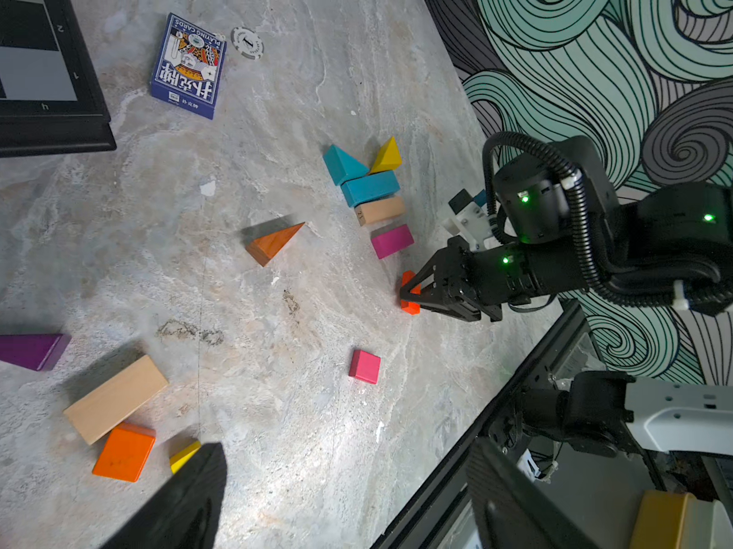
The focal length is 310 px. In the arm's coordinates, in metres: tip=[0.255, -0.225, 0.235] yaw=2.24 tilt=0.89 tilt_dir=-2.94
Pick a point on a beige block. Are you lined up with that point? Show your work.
Beige block: pixel (110, 403)
Spot straight below the gripper: (227, 405)
Offset right in the picture ~ -0.085 m
Offset up in the picture ~ 0.006 m
Picture right, in the arm's axes = (cos(yaw), sin(yaw)) = (cos(2.24), sin(2.24)) = (-0.620, 0.784)
Picture up, in the arm's axes = (-sin(yaw), cos(yaw)) = (-0.784, -0.620)
Move = offset right * picture right + offset up * picture up = -0.085 * (-0.620, 0.784) + 0.006 * (-0.784, -0.620) = (0.048, -0.070) m
Goal = tip + move = (0.255, -0.225) + (0.048, -0.070) = (0.303, -0.295) m
Distance to move = sqrt(0.048**2 + (-0.070)**2) = 0.085 m
Lined up (within 0.02 m)? 0.085 >= 0.02, so no
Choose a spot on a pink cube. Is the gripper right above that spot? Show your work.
Pink cube: pixel (394, 241)
Spot straight below the gripper: (227, 405)
Offset right in the picture ~ 0.196 m
Offset up in the picture ~ 0.189 m
Picture right, in the arm's axes = (cos(yaw), sin(yaw)) = (cos(2.24), sin(2.24)) = (-0.620, 0.784)
Picture up, in the arm's axes = (-sin(yaw), cos(yaw)) = (-0.784, -0.620)
Move = offset right * picture right + offset up * picture up = 0.196 * (-0.620, 0.784) + 0.189 * (-0.784, -0.620) = (-0.270, 0.036) m
Goal = tip + move = (0.255, -0.225) + (-0.270, 0.036) = (-0.015, -0.189) m
Distance to move = sqrt((-0.270)**2 + 0.036**2) = 0.272 m
Lined up (within 0.02 m)? 0.272 >= 0.02, so no
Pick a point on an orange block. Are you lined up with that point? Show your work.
Orange block: pixel (123, 458)
Spot straight below the gripper: (227, 405)
Offset right in the picture ~ -0.072 m
Offset up in the picture ~ -0.030 m
Picture right, in the arm's axes = (cos(yaw), sin(yaw)) = (cos(2.24), sin(2.24)) = (-0.620, 0.784)
Picture up, in the arm's axes = (-sin(yaw), cos(yaw)) = (-0.784, -0.620)
Move = offset right * picture right + offset up * picture up = -0.072 * (-0.620, 0.784) + (-0.030) * (-0.784, -0.620) = (0.068, -0.038) m
Goal = tip + move = (0.255, -0.225) + (0.068, -0.038) = (0.323, -0.263) m
Distance to move = sqrt(0.068**2 + (-0.038)**2) = 0.078 m
Lined up (within 0.02 m)? 0.078 >= 0.02, so no
